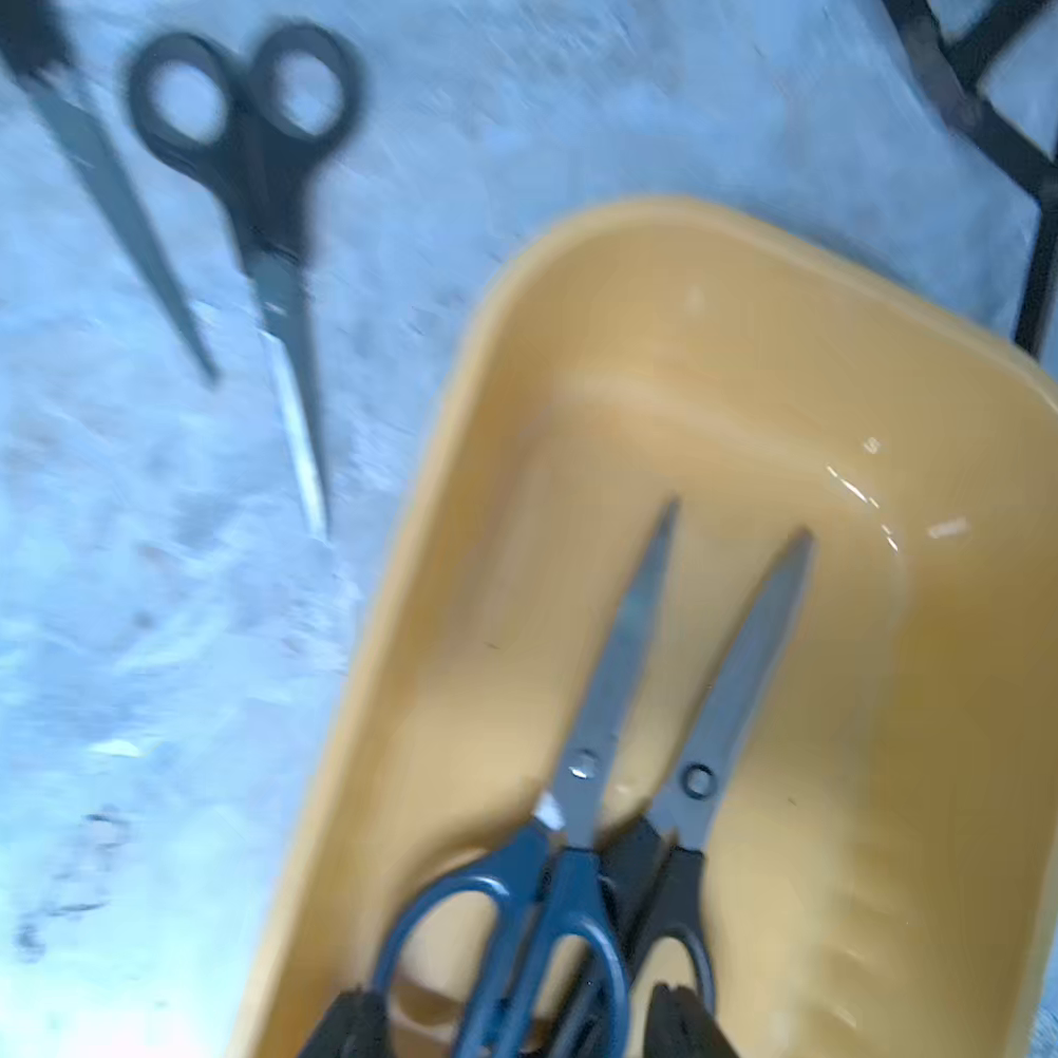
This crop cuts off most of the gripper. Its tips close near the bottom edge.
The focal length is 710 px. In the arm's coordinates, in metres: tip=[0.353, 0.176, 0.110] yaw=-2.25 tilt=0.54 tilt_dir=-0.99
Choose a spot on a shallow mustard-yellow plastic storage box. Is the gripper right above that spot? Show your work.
Shallow mustard-yellow plastic storage box: at (1007, 677)
Going straight down, the gripper lands at: (435, 835)
Gap right in the picture ≈ 0.140 m
Gap up in the picture ≈ 0.043 m
Picture right, in the arm's axes = (cos(yaw), sin(yaw)) = (cos(-2.25), sin(-2.25)) = (-0.628, -0.778)
Picture up, in the arm's axes = (-sin(yaw), cos(yaw)) = (0.778, -0.628)
Move = gap right × picture right + gap up × picture up = 0.140 × (-0.628, -0.778) + 0.043 × (0.778, -0.628) = (-0.054, -0.136) m
Goal = tip + move = (0.353, 0.176) + (-0.054, -0.136) = (0.299, 0.040) m
Distance to move = √((-0.054)² + (-0.136)²) = 0.146 m
Lined up (within 0.02 m)? 0.146 ≥ 0.02, so no
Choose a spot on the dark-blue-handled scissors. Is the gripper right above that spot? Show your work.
Dark-blue-handled scissors: at (585, 788)
Going straight down, the gripper lands at: (435, 835)
Gap right in the picture ≈ 0.042 m
Gap up in the picture ≈ 0.013 m
Picture right, in the arm's axes = (cos(yaw), sin(yaw)) = (cos(-2.25), sin(-2.25)) = (-0.628, -0.778)
Picture up, in the arm's axes = (-sin(yaw), cos(yaw)) = (0.778, -0.628)
Move = gap right × picture right + gap up × picture up = 0.042 × (-0.628, -0.778) + 0.013 × (0.778, -0.628) = (-0.016, -0.041) m
Goal = tip + move = (0.353, 0.176) + (-0.016, -0.041) = (0.337, 0.135) m
Distance to move = √((-0.016)² + (-0.041)²) = 0.044 m
Lined up (within 0.02 m)? 0.044 ≥ 0.02, so no
